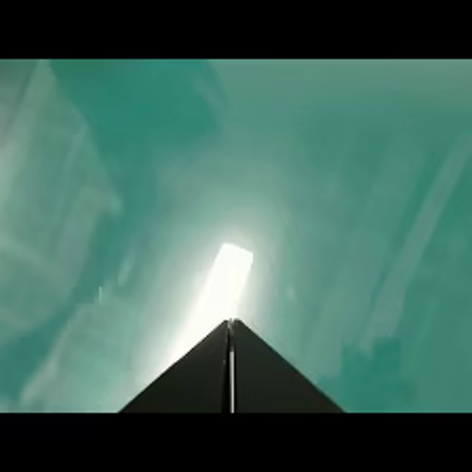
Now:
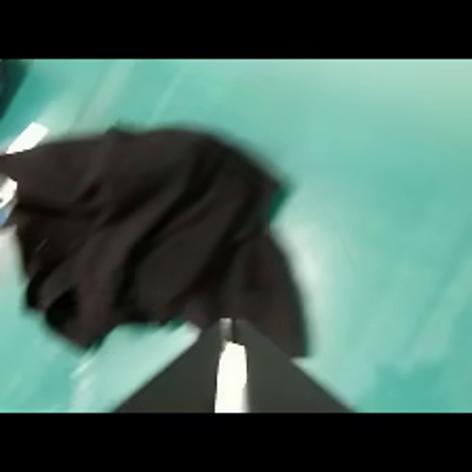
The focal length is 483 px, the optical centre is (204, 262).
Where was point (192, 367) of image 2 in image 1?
on the gripper
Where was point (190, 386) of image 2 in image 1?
on the gripper
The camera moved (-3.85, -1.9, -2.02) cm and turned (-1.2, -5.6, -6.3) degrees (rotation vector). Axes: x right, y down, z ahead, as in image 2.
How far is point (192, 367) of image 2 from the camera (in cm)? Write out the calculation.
In image 1: it moves with the camera, so can't triangulate
Depth by eye ~ 12.6 cm
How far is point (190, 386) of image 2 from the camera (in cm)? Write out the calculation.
In image 1: it moves with the camera, so can't triangulate
Depth by eye ~ 11.5 cm
